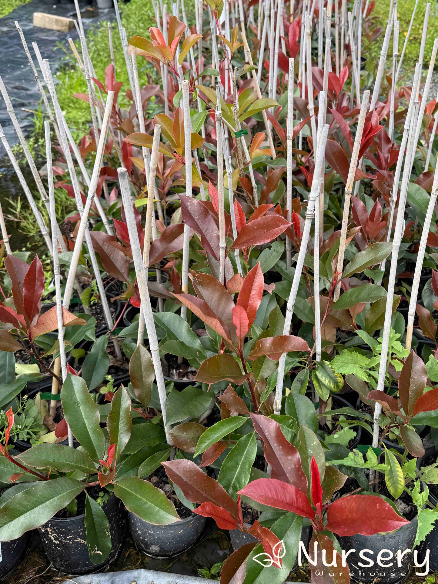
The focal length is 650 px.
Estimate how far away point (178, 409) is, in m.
1.166
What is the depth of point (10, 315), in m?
1.190
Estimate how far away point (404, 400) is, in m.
1.100
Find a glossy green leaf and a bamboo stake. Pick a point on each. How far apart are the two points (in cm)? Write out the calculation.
Glossy green leaf: at (83, 416), depth ≈ 117.3 cm
Bamboo stake: at (393, 269), depth ≈ 105.6 cm
Gap across the image ≈ 58.6 cm
Depth gap = 117.3 - 105.6 = 11.7 cm
Straight-line distance = sqrt(gap across the image^2 + depth gap^2) = sqrt(58.6^2 + 11.7^2) = 59.8 cm
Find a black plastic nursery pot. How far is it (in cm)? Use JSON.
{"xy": [74, 540], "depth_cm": 122.3}
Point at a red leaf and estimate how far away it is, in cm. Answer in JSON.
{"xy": [362, 516], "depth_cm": 96.2}
